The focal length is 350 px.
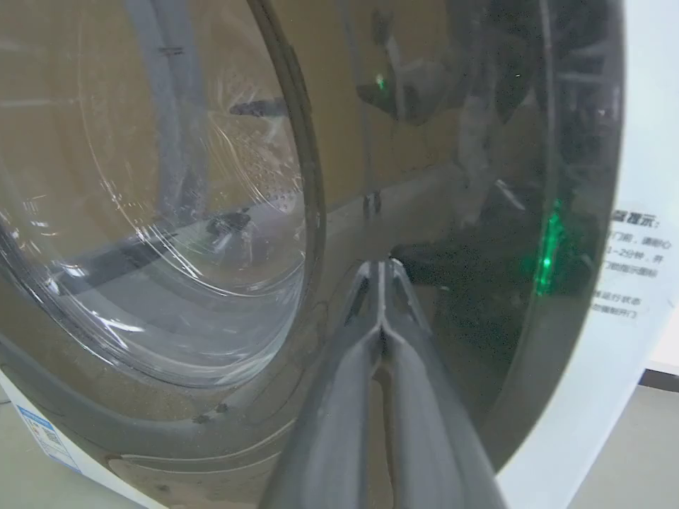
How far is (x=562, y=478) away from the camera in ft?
0.566

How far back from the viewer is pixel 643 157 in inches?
4.11

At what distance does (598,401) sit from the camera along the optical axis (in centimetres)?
14.7

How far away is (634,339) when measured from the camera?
0.427 ft

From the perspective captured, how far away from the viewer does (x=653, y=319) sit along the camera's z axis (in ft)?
0.408

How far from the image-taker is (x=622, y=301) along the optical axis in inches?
4.93

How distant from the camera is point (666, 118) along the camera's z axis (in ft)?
0.321

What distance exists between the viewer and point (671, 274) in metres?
0.116
